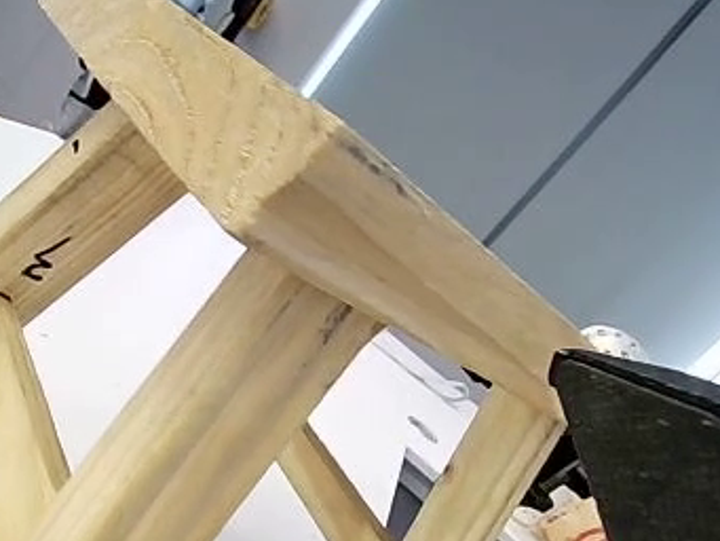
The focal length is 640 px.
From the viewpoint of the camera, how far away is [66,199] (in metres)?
0.19

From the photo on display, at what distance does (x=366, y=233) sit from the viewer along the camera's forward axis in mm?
103

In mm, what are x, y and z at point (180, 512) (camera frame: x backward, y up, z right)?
(-111, -44, -33)

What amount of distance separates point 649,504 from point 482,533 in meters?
0.16

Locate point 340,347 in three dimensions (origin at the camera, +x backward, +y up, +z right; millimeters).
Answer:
(-122, -15, -4)

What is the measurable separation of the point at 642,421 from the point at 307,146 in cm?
5.4

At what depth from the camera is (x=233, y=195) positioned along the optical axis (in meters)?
0.09

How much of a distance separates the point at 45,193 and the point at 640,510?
0.18m

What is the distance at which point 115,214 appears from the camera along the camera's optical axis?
0.645 feet

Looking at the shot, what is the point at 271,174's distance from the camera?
0.09m

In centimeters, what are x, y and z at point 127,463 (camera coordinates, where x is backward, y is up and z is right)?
(-10.7, -3.4, -4.1)

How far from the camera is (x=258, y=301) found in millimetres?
112

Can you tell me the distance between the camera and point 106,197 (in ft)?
0.64

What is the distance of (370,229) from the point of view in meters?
0.10

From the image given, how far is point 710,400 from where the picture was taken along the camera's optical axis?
0.07 metres
